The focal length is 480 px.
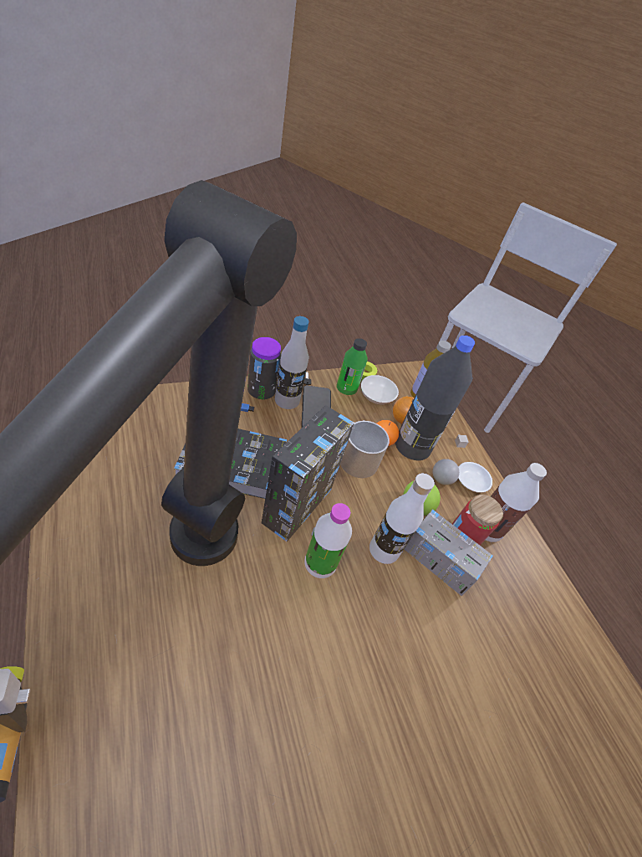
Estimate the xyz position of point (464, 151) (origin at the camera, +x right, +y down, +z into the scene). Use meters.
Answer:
(0.978, -1.890, 3.249)

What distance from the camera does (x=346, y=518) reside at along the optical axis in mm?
738

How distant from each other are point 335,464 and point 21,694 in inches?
21.91

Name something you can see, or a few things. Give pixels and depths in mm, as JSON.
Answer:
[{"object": "bowl", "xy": [379, 389], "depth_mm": 1210}, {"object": "bottle", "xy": [400, 521], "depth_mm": 796}]

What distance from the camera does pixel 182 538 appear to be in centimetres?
82.3

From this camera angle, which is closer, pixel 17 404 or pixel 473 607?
pixel 473 607

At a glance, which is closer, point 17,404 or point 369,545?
point 369,545

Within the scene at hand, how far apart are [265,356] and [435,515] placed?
477 mm

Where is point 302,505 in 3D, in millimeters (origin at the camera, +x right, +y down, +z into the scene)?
(-33, 136, 835)

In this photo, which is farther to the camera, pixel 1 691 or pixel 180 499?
pixel 180 499

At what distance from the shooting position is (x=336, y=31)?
3299 mm

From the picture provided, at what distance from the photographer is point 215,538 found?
2.526ft

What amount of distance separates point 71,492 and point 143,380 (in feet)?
1.86

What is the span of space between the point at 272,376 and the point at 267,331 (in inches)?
59.52

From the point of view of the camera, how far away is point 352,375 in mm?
1133

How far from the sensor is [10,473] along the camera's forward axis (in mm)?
378

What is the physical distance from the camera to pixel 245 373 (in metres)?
0.59

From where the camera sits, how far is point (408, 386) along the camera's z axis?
49.03 inches
